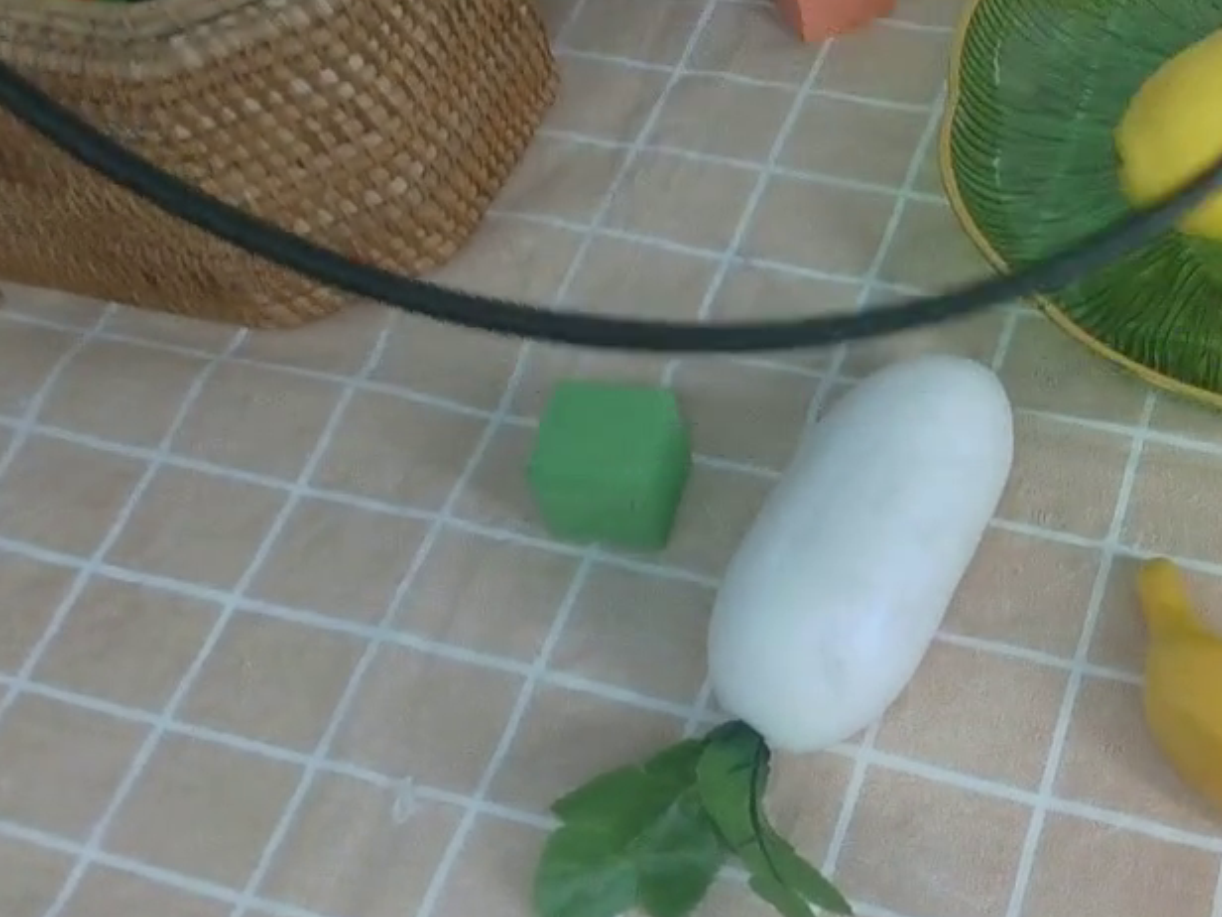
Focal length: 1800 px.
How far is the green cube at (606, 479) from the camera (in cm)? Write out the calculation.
Actual size ≈ 4.5 cm
Edges: (600, 542), (617, 387)
Size in pixels = √((617 - 600)² + (542 - 387)²) = 156 px
Depth = focal length × actual size / size in pixels = 1800 × 4.5 / 156 = 51.9 cm
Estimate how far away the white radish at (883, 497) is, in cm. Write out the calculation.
Actual size ≈ 11.7 cm
Edges: (763, 737), (953, 358)
Size in pixels = √((953 - 763)² + (737 - 358)²) = 424 px
Depth = focal length × actual size / size in pixels = 1800 × 11.7 / 424 = 49.7 cm
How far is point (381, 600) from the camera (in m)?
0.520
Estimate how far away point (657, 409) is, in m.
0.507
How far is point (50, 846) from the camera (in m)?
0.484
